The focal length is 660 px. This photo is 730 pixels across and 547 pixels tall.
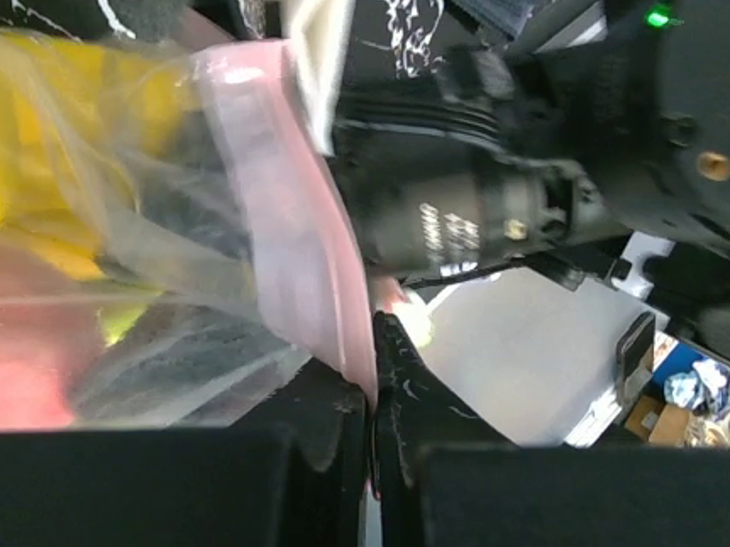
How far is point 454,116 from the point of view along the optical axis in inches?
6.65

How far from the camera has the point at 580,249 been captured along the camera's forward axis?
405 mm

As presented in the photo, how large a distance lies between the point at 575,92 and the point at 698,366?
3421 mm

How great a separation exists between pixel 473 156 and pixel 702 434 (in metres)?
3.501

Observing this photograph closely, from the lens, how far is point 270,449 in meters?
0.036

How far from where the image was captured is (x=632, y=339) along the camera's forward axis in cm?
83.2

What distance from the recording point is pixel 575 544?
0.106 ft

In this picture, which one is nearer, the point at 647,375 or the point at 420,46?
the point at 420,46

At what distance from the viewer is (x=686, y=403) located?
3176 millimetres

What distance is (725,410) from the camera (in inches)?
123.71

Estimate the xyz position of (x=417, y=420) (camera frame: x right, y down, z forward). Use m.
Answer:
(0.007, 0.019, 0.086)

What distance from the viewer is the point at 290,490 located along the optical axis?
1.50 inches

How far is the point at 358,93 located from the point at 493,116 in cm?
3.7

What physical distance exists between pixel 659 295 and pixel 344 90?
119 mm

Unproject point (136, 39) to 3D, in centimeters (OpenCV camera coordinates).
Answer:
(-11.2, -11.5, 31.8)

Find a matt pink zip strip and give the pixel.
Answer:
(290, 205)

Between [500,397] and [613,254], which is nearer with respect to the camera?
[613,254]

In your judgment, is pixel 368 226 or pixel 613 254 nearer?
pixel 368 226
